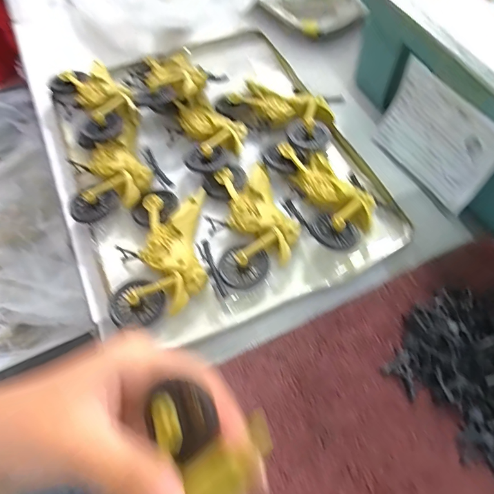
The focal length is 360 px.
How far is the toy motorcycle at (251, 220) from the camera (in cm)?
28.4
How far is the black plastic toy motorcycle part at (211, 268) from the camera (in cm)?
26.5
